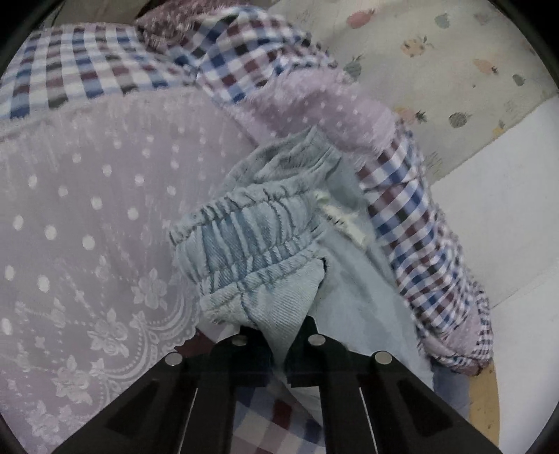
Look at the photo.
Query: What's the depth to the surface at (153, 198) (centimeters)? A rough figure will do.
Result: 14 centimeters
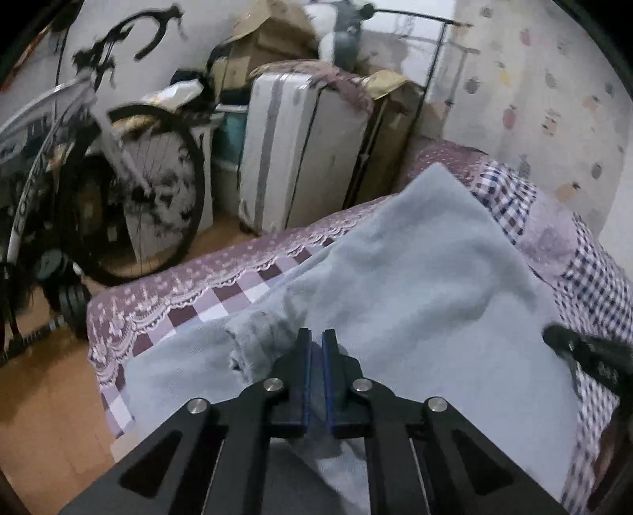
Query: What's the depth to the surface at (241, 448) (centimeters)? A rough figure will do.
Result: 5 centimeters
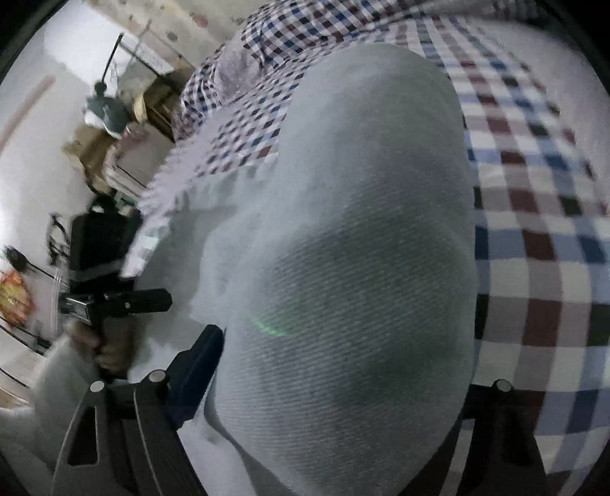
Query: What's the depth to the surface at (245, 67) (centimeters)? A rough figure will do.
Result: 56 centimeters
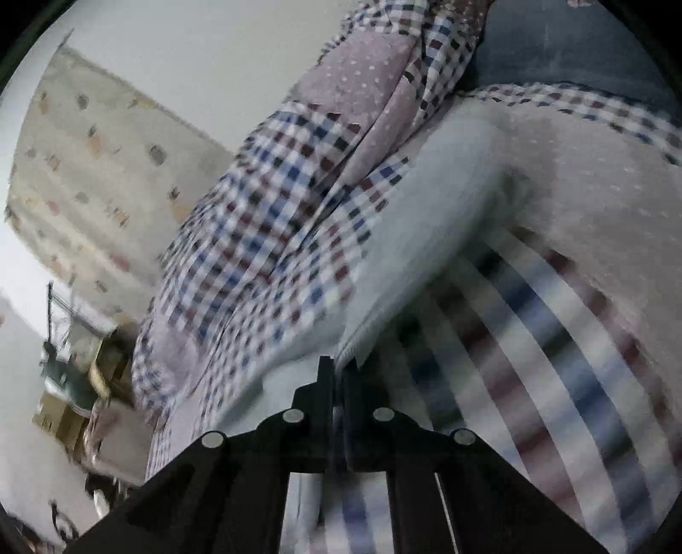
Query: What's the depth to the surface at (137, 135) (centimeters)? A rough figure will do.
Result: 64 centimeters
